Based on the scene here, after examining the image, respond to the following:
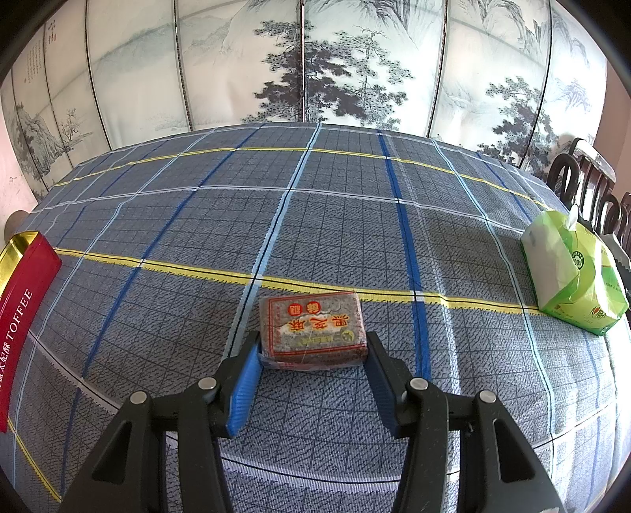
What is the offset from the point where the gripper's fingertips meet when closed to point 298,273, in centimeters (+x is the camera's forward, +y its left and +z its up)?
(2.8, 0.9, 3.6)

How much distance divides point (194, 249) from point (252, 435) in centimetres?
13.8

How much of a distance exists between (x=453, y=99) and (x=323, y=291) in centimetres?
97.6

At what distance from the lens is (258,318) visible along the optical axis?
13.6 centimetres

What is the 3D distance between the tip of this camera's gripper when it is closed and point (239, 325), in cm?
4.2

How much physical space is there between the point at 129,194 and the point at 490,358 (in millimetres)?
407

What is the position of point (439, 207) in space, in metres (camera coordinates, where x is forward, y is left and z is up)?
(0.212, -0.129, 0.065)

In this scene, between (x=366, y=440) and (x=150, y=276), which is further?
(x=150, y=276)

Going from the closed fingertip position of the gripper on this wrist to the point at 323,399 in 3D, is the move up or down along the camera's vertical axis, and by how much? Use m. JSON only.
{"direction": "down", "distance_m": 0.025}

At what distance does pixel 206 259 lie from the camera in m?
0.17

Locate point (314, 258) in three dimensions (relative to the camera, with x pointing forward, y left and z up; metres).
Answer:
(0.165, -0.003, 0.010)

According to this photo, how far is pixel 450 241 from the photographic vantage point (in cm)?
18.0

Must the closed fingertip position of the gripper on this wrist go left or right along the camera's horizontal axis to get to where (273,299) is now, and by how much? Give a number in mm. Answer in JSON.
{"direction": "left", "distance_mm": 19}

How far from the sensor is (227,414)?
6.5 centimetres

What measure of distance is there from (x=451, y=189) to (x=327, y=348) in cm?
24.8

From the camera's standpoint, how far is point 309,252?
169 mm

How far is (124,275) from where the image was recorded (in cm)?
15.5

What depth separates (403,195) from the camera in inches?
8.70

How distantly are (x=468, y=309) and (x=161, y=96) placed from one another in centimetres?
117.9

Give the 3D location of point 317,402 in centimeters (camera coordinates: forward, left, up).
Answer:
(10.5, -0.3, -6.2)

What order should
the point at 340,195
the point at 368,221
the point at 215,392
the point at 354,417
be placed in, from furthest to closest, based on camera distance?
the point at 340,195 → the point at 368,221 → the point at 354,417 → the point at 215,392

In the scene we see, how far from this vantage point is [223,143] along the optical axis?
0.32 metres

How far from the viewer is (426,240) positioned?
0.589ft

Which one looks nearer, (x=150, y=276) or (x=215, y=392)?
(x=215, y=392)

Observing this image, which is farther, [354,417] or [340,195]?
[340,195]

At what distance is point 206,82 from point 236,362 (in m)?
1.01

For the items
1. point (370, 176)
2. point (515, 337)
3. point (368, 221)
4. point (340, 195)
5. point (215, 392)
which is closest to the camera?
point (215, 392)
